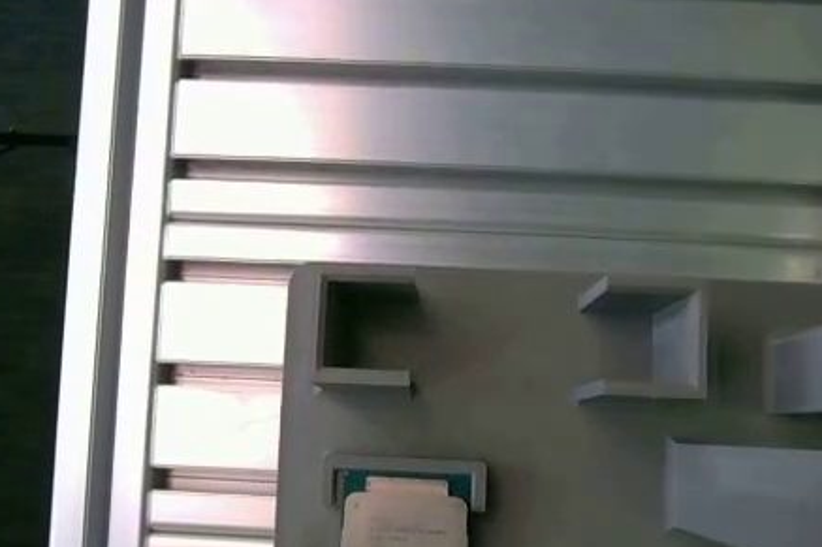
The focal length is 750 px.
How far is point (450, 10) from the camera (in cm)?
28.9
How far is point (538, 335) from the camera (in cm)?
27.4
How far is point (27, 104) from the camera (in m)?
1.178
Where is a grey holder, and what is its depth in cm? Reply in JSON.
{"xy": [657, 314], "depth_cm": 26.6}
